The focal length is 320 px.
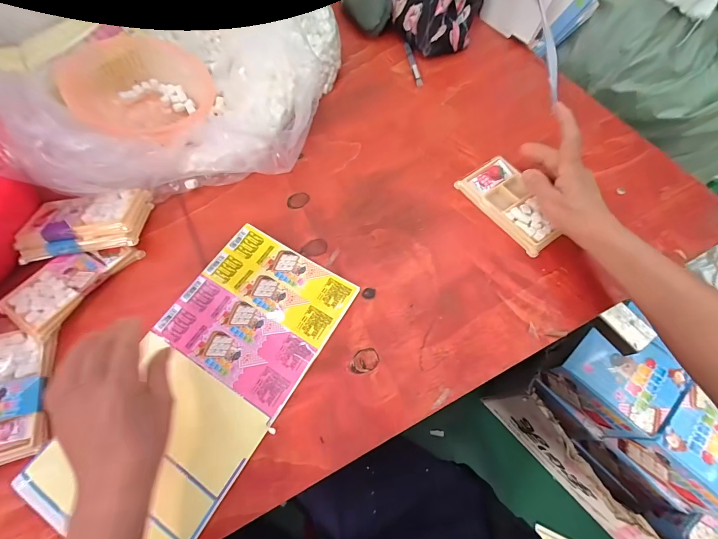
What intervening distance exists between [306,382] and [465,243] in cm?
25.0

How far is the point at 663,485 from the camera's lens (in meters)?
0.60

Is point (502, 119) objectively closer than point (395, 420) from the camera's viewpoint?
No

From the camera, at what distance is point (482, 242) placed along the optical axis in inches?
15.88

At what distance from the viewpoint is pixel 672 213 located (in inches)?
15.89

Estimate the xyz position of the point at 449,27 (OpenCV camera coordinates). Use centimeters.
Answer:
(14.4, -38.4, 51.4)

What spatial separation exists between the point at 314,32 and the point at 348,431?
55.1 cm

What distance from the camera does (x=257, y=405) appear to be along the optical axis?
32.8 centimetres

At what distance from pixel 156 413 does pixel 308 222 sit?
0.851ft

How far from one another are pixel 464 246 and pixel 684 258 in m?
0.26

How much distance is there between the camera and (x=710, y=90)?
495 mm

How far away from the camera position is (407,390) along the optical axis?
0.33m

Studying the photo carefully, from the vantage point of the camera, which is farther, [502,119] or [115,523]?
[502,119]

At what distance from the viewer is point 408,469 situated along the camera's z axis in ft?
1.27

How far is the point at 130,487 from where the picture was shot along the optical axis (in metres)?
0.23

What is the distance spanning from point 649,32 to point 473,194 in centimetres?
36.5

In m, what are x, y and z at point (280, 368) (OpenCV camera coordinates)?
(-0.083, 0.105, 0.342)

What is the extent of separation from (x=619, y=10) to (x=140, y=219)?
73.7cm

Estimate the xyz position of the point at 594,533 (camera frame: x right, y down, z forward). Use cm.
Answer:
(56.7, 63.6, 77.9)

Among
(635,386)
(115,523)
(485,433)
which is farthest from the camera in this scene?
(485,433)

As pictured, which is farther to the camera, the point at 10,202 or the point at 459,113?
the point at 459,113

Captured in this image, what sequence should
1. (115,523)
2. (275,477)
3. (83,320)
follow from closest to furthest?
(115,523) → (275,477) → (83,320)

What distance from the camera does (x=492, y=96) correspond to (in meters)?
0.51
